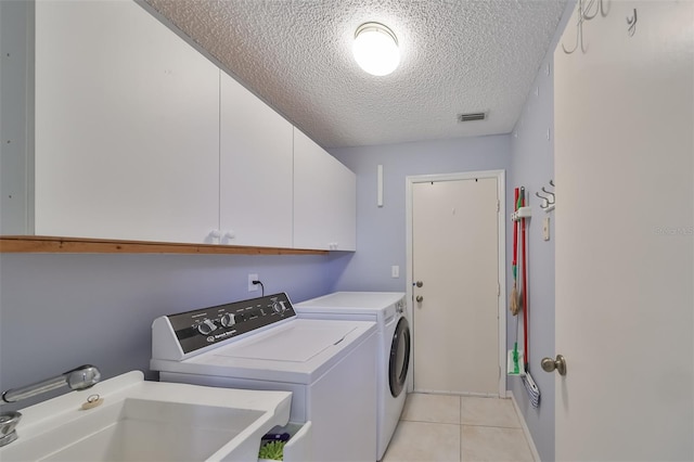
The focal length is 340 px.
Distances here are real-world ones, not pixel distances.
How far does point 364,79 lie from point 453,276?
193 cm

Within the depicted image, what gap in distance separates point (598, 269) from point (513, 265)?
1923 millimetres

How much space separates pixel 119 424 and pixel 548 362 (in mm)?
1342

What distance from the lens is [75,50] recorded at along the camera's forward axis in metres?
0.85

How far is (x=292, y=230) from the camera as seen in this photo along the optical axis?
200cm

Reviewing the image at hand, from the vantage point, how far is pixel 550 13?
151cm

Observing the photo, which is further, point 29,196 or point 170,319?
point 170,319

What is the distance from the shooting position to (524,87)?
219 centimetres

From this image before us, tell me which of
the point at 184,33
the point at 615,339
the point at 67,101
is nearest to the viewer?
the point at 615,339

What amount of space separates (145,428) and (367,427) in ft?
3.79

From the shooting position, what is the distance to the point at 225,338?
4.98 ft

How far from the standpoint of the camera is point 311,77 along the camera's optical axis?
2.05 meters

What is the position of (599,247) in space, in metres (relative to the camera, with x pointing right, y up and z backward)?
(0.58, -0.04, -0.77)

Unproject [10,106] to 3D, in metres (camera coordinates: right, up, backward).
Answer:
(-0.78, 0.29, -0.78)

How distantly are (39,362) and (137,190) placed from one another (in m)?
0.62

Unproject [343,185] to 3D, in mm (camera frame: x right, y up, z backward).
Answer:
(-34, 398, -2996)

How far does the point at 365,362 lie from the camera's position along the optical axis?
5.89 ft

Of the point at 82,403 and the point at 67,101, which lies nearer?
the point at 67,101

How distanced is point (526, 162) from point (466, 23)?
1.17 metres

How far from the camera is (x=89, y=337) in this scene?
1197 millimetres

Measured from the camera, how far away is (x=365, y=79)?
2064 millimetres

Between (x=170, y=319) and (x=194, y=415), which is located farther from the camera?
(x=170, y=319)

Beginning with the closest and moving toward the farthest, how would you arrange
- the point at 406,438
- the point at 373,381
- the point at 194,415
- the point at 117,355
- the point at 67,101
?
the point at 67,101
the point at 194,415
the point at 117,355
the point at 373,381
the point at 406,438
